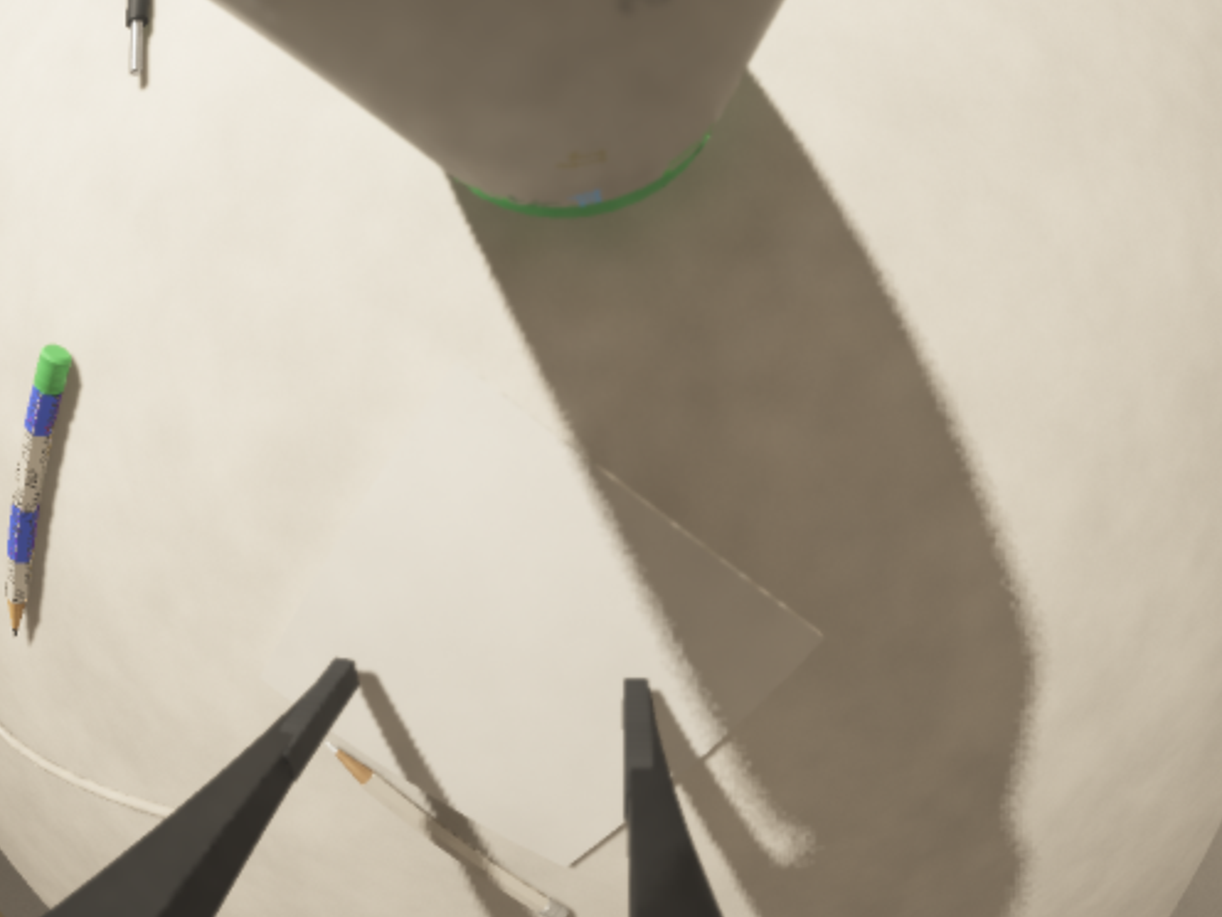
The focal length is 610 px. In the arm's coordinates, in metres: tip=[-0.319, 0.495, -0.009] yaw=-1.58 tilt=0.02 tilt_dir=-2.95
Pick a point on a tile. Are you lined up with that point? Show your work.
Tile: at (528, 624)
Spot straight below the gripper: (489, 671)
Gap right in the image ≈ 0.011 m
Gap up in the image ≈ 0.014 m
Image right, in the arm's axes = (cos(yaw), sin(yaw)) = (cos(-1.58), sin(-1.58)) = (-0.009, -1.000)
Image up, in the arm's axes = (-sin(yaw), cos(yaw)) = (1.000, -0.009)
Move = gap right · image right + gap up · image up = 0.011 · (-0.009, -1.000) + 0.014 · (1.000, -0.009) = (0.014, -0.011) m
Goal = tip + move = (-0.319, 0.495) + (0.014, -0.011) = (-0.305, 0.484) m
Distance to move = √(0.014² + (-0.011)²) = 0.018 m
Lined up (within 0.02 m)? 0.018 < 0.02, so yes
